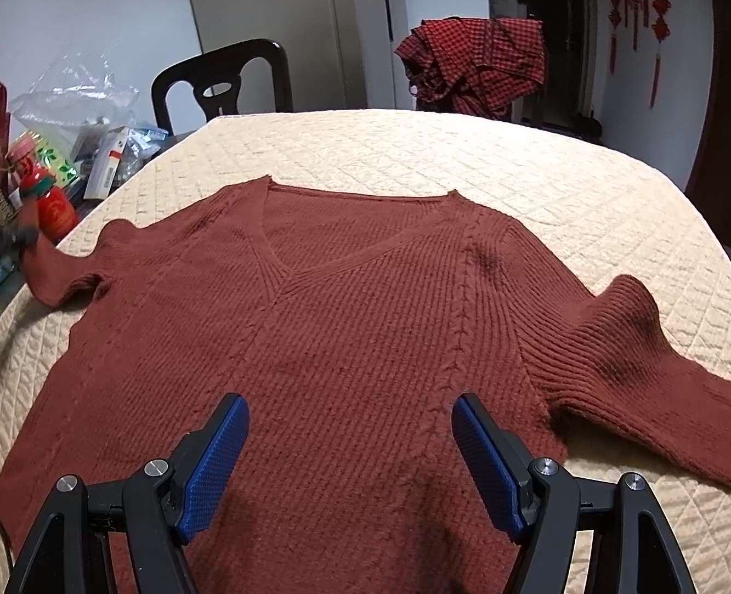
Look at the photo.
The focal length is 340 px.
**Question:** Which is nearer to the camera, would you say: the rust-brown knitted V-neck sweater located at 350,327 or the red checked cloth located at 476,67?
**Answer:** rust-brown knitted V-neck sweater

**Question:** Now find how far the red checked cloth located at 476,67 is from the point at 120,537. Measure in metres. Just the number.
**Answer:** 1.158

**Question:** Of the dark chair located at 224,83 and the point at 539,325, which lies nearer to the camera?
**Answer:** point at 539,325

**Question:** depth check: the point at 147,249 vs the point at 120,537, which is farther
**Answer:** point at 147,249

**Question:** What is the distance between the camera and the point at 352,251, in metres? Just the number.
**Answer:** 0.243

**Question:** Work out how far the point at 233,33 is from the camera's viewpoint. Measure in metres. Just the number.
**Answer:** 0.857

